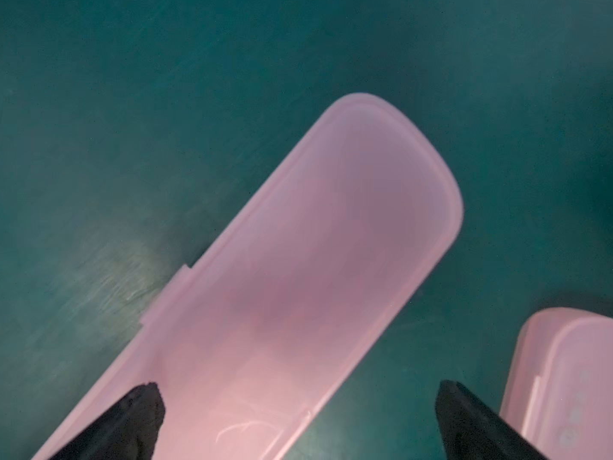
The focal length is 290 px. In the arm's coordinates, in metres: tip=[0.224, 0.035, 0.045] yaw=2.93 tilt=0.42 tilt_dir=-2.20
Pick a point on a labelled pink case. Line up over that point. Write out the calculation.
Labelled pink case: at (263, 323)
Where the gripper would land: (286, 341)
Offset right in the picture ≈ -0.010 m
Offset up in the picture ≈ 0.008 m
Picture right, in the arm's axes = (cos(yaw), sin(yaw)) = (cos(2.93), sin(2.93)) = (-0.978, 0.210)
Picture up, in the arm's axes = (-sin(yaw), cos(yaw)) = (-0.210, -0.978)
Move = offset right × picture right + offset up × picture up = -0.010 × (-0.978, 0.210) + 0.008 × (-0.210, -0.978) = (0.008, -0.010) m
Target = tip + move = (0.224, 0.035) + (0.008, -0.010) = (0.232, 0.025) m
Length of the move = √(0.008² + (-0.010)²) = 0.013 m
Already lined up (within 0.02 m)? 0.013 < 0.02, so yes
